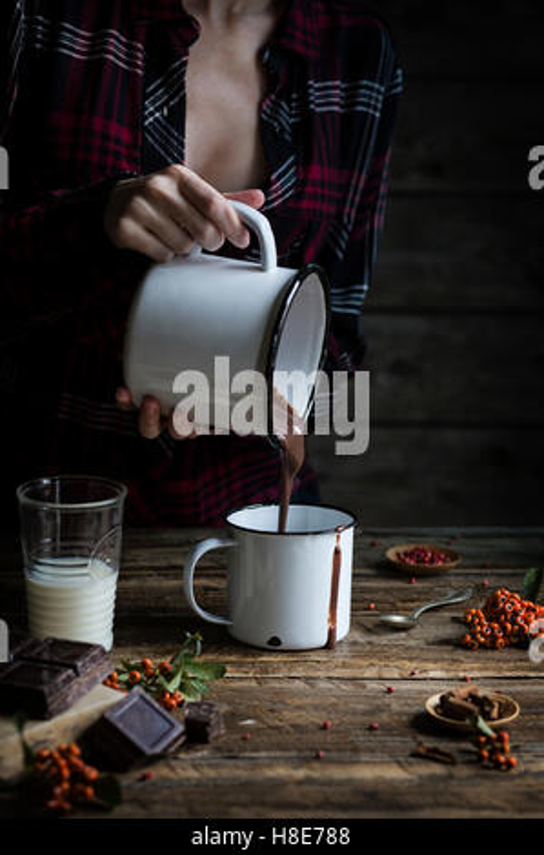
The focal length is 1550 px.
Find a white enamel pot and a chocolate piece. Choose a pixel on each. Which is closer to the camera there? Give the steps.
White enamel pot: at (226, 322), depth ≈ 101.8 cm
Chocolate piece: at (133, 734), depth ≈ 88.8 cm
Depths: 88.8 < 101.8
Closer to the camera: chocolate piece
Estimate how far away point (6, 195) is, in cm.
125.5
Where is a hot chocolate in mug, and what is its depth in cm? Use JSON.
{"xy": [282, 577], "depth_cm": 103.4}
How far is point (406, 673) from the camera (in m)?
1.01
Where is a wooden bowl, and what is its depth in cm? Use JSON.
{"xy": [468, 726], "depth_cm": 92.5}
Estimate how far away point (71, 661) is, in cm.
94.4
